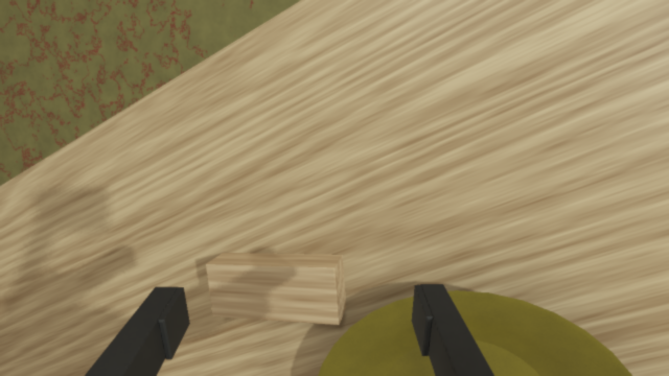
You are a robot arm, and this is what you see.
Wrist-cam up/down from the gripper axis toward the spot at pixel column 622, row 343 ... Down
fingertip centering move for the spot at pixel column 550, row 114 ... Right by 12.6 centimetres, up by 4.6 centimetres
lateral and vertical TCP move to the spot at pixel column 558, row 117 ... Right by 13.0 centimetres, up by 4.5 centimetres
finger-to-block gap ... 11.1 centimetres
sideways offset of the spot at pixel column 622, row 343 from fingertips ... Right by 17.3 centimetres
